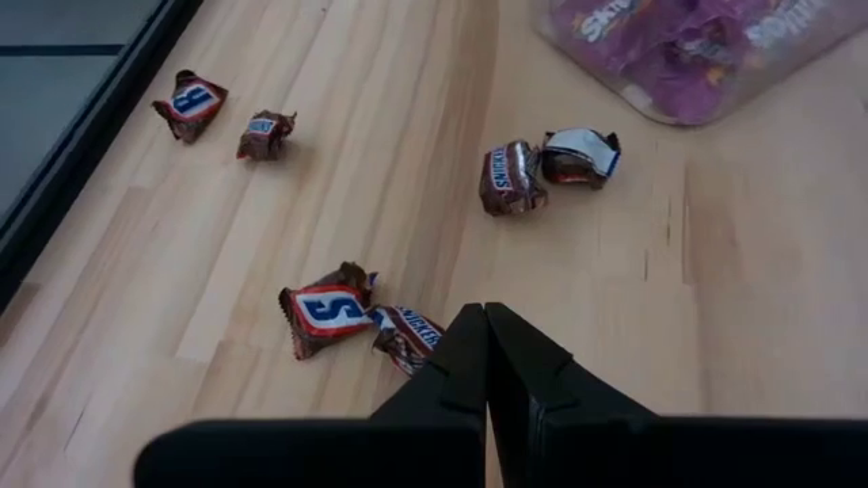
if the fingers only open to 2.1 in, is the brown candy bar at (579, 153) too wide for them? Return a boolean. False
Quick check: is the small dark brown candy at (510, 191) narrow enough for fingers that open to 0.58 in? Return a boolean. False
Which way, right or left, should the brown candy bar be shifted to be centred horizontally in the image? left
